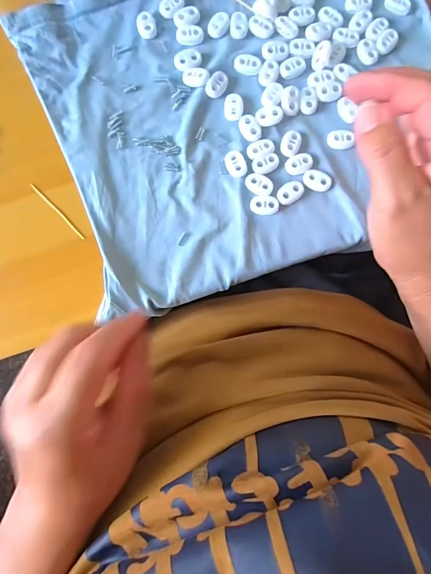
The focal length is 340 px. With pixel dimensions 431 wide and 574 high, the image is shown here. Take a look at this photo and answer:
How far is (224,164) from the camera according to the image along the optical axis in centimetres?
27.9

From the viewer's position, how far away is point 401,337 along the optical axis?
263 millimetres

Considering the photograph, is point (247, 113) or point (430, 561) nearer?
point (430, 561)

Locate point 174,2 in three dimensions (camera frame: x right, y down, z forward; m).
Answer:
(-0.035, -0.241, 0.292)

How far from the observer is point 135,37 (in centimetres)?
29.1

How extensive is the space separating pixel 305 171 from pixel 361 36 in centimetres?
13.1

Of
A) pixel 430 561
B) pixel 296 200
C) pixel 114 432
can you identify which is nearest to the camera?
pixel 430 561

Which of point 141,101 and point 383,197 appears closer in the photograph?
point 383,197

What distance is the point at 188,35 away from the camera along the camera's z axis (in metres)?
0.288

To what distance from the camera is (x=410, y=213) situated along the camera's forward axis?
184 mm

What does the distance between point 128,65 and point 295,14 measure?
148 millimetres

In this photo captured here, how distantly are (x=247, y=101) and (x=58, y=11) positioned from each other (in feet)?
0.583

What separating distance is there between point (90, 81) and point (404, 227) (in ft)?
0.876

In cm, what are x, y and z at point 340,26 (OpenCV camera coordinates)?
(10.6, -22.2, 29.4)

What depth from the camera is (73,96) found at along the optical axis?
0.284m

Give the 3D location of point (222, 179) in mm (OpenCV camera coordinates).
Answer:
(5, -87, 279)

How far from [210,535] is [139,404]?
0.071m

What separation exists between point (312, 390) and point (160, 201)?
0.181 meters

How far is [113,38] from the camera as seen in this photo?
11.43 inches

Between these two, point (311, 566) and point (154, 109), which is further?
point (154, 109)

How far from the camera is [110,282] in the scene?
0.853 feet

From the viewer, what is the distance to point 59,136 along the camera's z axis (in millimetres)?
279

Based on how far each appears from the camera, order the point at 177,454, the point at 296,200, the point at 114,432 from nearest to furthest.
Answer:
the point at 114,432 → the point at 177,454 → the point at 296,200
